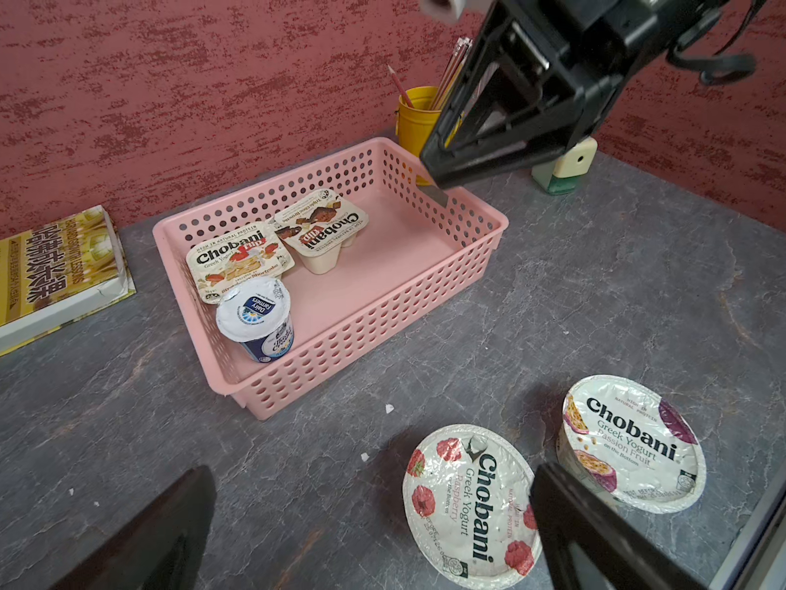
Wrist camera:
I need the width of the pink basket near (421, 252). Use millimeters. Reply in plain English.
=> In reality, the pink basket near (421, 252) is 344 millimeters wide.
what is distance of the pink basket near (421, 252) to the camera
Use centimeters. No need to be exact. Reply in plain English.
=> The z-distance from the camera to the pink basket near (421, 252) is 46 centimeters.
